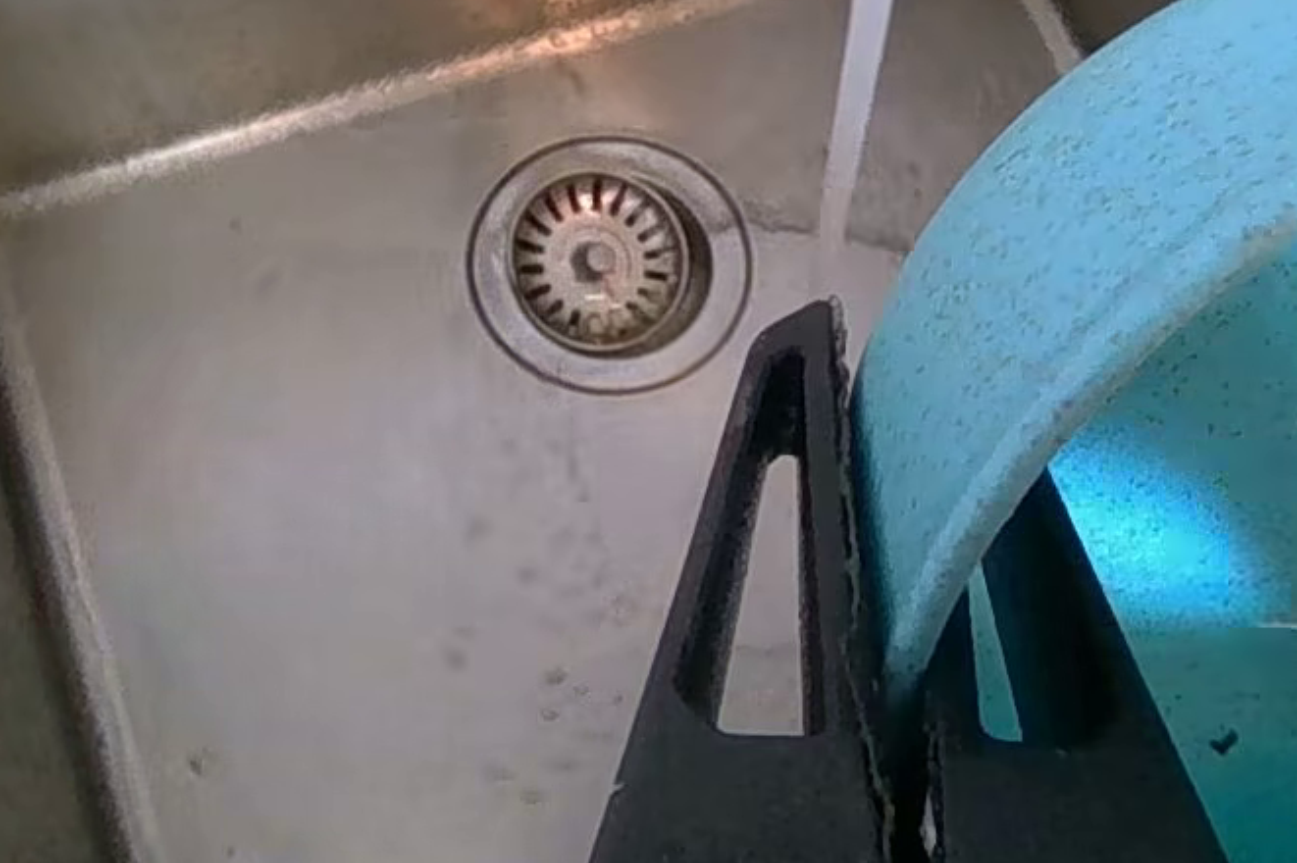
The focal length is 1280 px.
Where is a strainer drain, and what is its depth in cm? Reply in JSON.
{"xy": [609, 261], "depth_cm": 53.7}
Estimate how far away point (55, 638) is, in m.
0.459
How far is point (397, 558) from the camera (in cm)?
48.9
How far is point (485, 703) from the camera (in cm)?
47.4
